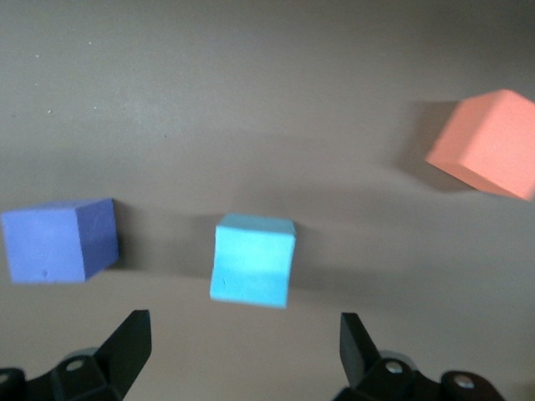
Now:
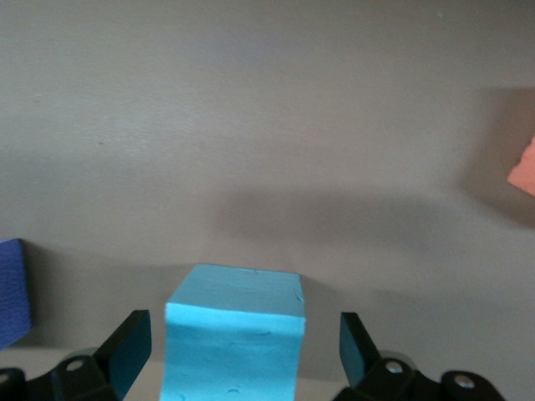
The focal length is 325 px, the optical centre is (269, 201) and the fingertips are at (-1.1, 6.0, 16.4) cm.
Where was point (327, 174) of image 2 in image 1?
[311, 157]
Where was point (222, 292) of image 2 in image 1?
[247, 225]
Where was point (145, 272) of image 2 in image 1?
[194, 219]
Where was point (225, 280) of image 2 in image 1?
[247, 220]
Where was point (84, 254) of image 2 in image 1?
[154, 208]
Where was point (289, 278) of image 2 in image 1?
[286, 222]
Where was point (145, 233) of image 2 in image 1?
[194, 194]
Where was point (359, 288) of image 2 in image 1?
[332, 230]
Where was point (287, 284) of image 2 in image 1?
[285, 224]
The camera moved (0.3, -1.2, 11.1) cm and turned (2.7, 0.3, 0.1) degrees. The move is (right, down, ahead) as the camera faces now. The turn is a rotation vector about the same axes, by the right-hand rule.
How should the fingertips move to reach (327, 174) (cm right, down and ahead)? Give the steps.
In image 1: (311, 157)
Lens distortion: small
With the camera's turn undone = (311, 157) rotated by (-2.7, -0.3, -0.1) degrees = (309, 172)
Disparity in x = 309 - 327 = -18 px
Pixels from centre = 309 - 269 = 40 px
Depth = (focal length · move right - pixels from centre · move ahead) / disparity = (325 · 0.3 - 40 · 11.1) / (-18) = (97.5 - 444) / (-18) = -346.5 / (-18) = 19.2 cm
Right of the camera = (x - centre x) · depth / focal length = (327 - 269) · 19.2 / 325 = 3.4 cm
Down from the camera = (y - centre y) · depth / focal length = (174 - 201) · 19.2 / 325 = -1.6 cm
Offset = (right, down, depth) - fingertips = (3.4, -1.6, 19.2) - (-1.1, 6.0, 16.4) = (4.5, -7.6, 2.8) cm
Between the fingers? no
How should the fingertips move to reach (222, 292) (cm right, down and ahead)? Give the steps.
In image 1: (247, 225)
Lens distortion: small
With the camera's turn undone = (247, 225) rotated by (-2.7, -0.3, -0.1) degrees = (245, 241)
Disparity in y = 241 - 292 = -51 px
Pixels from centre = 241 - 201 = 40 px
Depth = (focal length · move down - pixels from centre · move ahead) / disparity = (325 · (-1.2) - 40 · 11.1) / (-51) = (-390 - 444) / (-51) = -834 / (-51) = 16.4 cm
Right of the camera = (x - centre x) · depth / focal length = (222 - 269) · 16.4 / 325 = -2.4 cm
Down from the camera = (y - centre y) · depth / focal length = (292 - 201) · 16.4 / 325 = 4.6 cm
Offset = (right, down, depth) - fingertips = (-2.4, 4.6, 16.4) - (-1.1, 6.0, 16.4) = (-1.3, -1.4, 0.0) cm
Between the fingers? maybe
